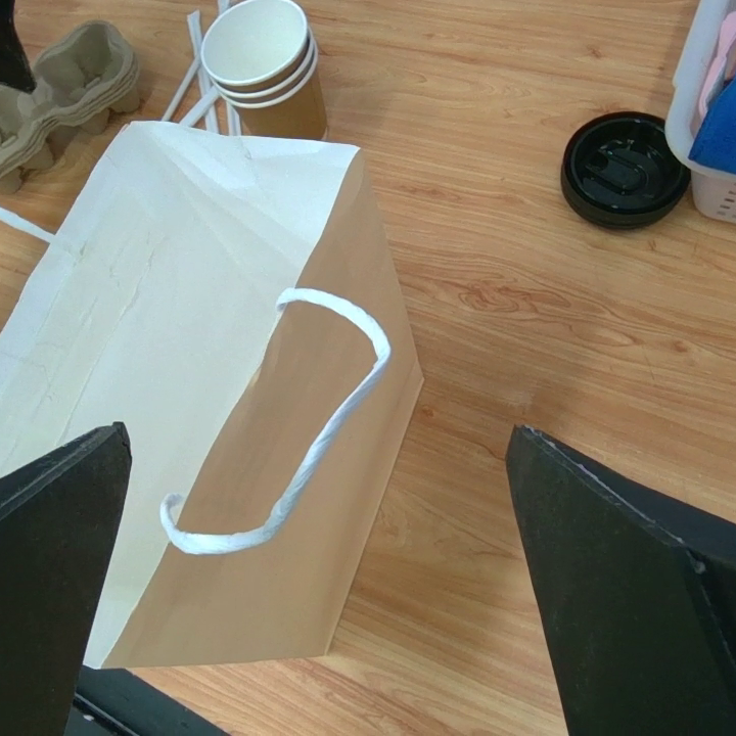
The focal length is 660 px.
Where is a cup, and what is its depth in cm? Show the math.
Location: (260, 54)
Opposite edges: (209, 77), (317, 66)
Size in the image = √((317 − 209)² + (77 − 66)²) = 109 px
True size ≈ 8.4 cm
Depth = focal length × true size / size in the image = 660 × 8.4 / 109 = 50.9 cm
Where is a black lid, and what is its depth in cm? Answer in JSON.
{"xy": [624, 172], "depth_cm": 49.6}
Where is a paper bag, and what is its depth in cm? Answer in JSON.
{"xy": [260, 384], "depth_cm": 24.1}
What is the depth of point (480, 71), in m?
0.591
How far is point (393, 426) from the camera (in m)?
0.449
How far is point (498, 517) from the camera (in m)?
0.455
